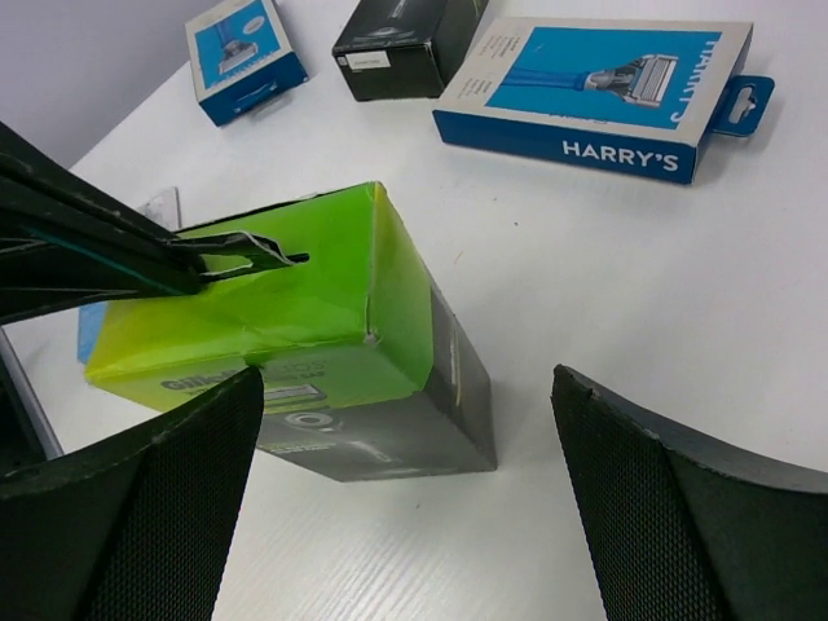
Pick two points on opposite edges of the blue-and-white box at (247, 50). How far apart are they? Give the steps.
Real span ≈ 11.2 cm
Opposite edges: (192, 78), (285, 32)
Span in the image = √((285 − 192)² + (78 − 32)²) = 104 px
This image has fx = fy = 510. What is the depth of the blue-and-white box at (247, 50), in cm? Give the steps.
Distance = focal length × real span ÷ span in the image = 510 × 11.2 ÷ 104 = 54.9 cm
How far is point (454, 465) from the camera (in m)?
0.261
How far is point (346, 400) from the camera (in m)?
0.169
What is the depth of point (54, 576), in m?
0.065
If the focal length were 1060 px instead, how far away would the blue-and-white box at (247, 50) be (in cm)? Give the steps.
Distance = focal length × real span ÷ span in the image = 1060 × 11.2 ÷ 104 = 114.2 cm
